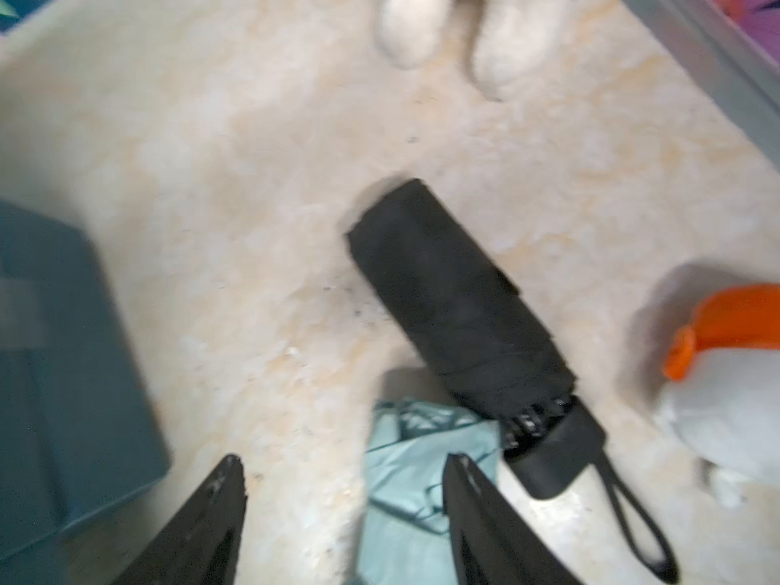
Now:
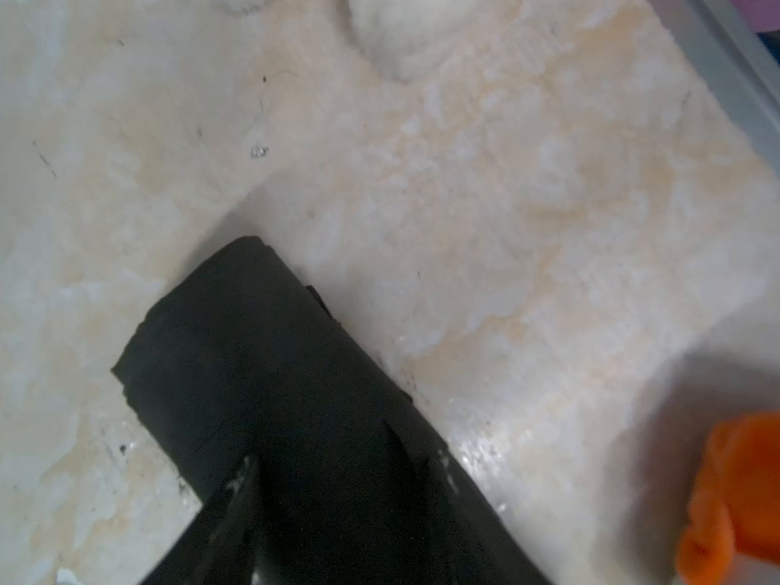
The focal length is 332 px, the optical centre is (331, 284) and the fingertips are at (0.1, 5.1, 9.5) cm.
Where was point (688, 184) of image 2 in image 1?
[695, 159]
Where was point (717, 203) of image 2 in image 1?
[717, 171]
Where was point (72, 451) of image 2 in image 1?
[301, 287]
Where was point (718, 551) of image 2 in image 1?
[683, 349]
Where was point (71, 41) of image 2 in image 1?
[317, 86]
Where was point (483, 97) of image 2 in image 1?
[550, 109]
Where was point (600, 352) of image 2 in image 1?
[624, 259]
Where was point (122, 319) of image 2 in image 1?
[332, 223]
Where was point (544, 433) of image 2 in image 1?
[581, 304]
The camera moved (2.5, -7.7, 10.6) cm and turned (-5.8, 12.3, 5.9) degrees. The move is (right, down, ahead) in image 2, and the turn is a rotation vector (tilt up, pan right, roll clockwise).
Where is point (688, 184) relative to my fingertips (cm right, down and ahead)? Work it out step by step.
Same point in image 1: (695, 159)
Lens distortion: small
With the camera's turn undone = (695, 159) rotated by (5.8, -12.3, -5.9) degrees = (564, 116)
Parallax in x = 564 - 688 = -124 px
Pixels from centre = 564 - 331 = 233 px
Depth = (focal length · move right - pixels from centre · move ahead) / parallax = (332 · 2.5 - 233 · 10.6) / (-124) = (830 - 2469.8) / (-124) = -1639.8 / (-124) = 13.2 cm
Right of the camera ≈ 14.2 cm
Down from the camera ≈ -3.7 cm
Offset = (right, down, depth) - fingertips = (14.2, -3.7, 13.2) - (0.1, 5.1, 9.5) = (14.1, -8.8, 3.7) cm
Between the fingers? no
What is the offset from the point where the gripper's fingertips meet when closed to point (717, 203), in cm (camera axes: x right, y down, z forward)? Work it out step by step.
Same point in image 1: (717, 171)
Lens distortion: small
With the camera's turn undone = (717, 171) rotated by (5.8, -12.3, -5.9) degrees = (580, 127)
Parallax in x = 580 - 717 = -137 px
Pixels from centre = 580 - 331 = 249 px
Depth = (focal length · move right - pixels from centre · move ahead) / parallax = (332 · 2.5 - 249 · 10.6) / (-137) = (830 - 2639.4) / (-137) = -1809.4 / (-137) = 13.2 cm
Right of the camera ≈ 15.4 cm
Down from the camera ≈ -3.0 cm
Offset = (right, down, depth) - fingertips = (15.4, -3.0, 13.2) - (0.1, 5.1, 9.5) = (15.3, -8.1, 3.7) cm
Between the fingers? no
